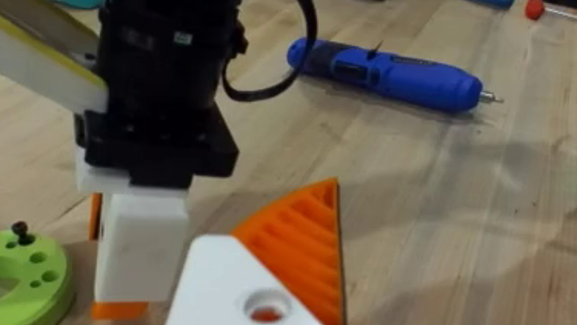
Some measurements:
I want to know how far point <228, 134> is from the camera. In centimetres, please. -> 27.3 centimetres
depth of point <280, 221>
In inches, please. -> 5.6 inches
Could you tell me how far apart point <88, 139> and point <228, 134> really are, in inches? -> 2.5 inches
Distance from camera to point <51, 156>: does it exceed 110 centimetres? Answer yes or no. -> no
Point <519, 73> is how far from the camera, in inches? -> 25.6 inches
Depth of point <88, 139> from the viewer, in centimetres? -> 23.9 centimetres
